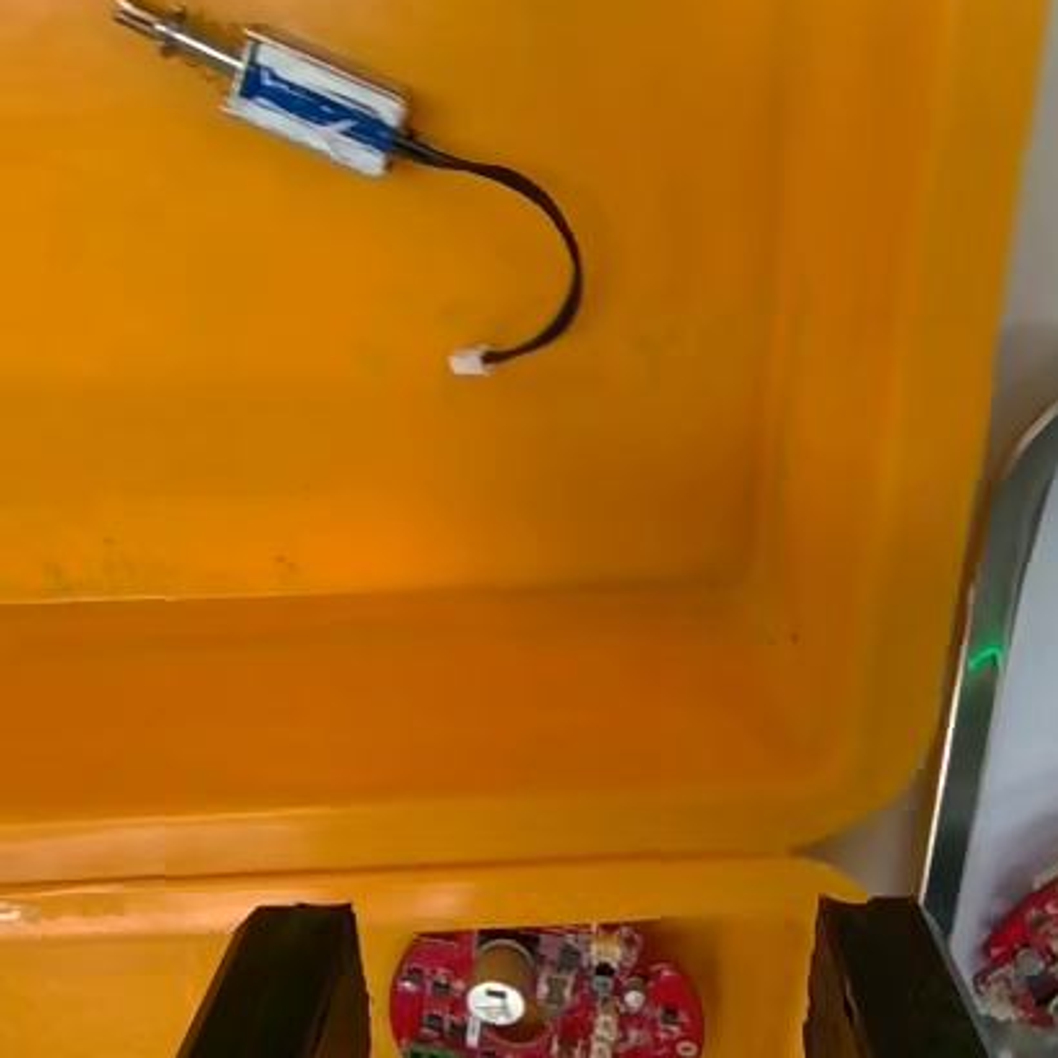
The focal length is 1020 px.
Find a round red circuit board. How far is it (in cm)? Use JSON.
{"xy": [594, 1023], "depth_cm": 28.3}
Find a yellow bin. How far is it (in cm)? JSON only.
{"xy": [780, 19], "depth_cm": 19.4}
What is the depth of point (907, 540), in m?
0.167
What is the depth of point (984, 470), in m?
0.227
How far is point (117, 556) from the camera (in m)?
0.231
